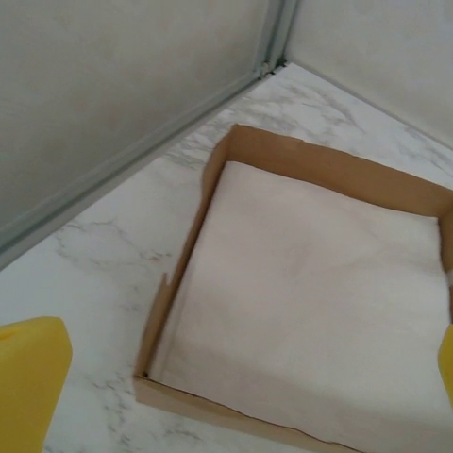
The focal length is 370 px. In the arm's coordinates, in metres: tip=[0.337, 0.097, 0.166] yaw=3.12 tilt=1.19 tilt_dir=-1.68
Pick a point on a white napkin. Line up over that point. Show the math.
White napkin: pixel (308, 321)
Spot straight below the gripper: (207, 419)
Error right in the image ≈ 0.066 m
Error up in the image ≈ 0.068 m
Image right, in the arm's axes = (cos(yaw), sin(yaw)) = (cos(3.12), sin(3.12)) = (-1.000, 0.022)
Image up, in the arm's axes = (-sin(yaw), cos(yaw)) = (-0.022, -1.000)
Move = error right × image right + error up × image up = 0.066 × (-1.000, 0.022) + 0.068 × (-0.022, -1.000) = (-0.067, -0.067) m
New position = tip + move = (0.337, 0.097) + (-0.067, -0.067) = (0.270, 0.030) m
Distance to move = √((-0.067)² + (-0.067)²) = 0.095 m
Lined up before moving (within 0.02 m)? 0.095 ≥ 0.02, so no
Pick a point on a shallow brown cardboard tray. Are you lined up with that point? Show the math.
Shallow brown cardboard tray: pixel (359, 178)
Spot straight below the gripper: (207, 419)
Error right in the image ≈ 0.112 m
Error up in the image ≈ 0.189 m
Image right, in the arm's axes = (cos(yaw), sin(yaw)) = (cos(3.12), sin(3.12)) = (-1.000, 0.022)
Image up, in the arm's axes = (-sin(yaw), cos(yaw)) = (-0.022, -1.000)
Move = error right × image right + error up × image up = 0.112 × (-1.000, 0.022) + 0.189 × (-0.022, -1.000) = (-0.116, -0.187) m
New position = tip + move = (0.337, 0.097) + (-0.116, -0.187) = (0.221, -0.090) m
Distance to move = √((-0.116)² + (-0.187)²) = 0.220 m
Lined up (within 0.02 m)? 0.220 ≥ 0.02, so no
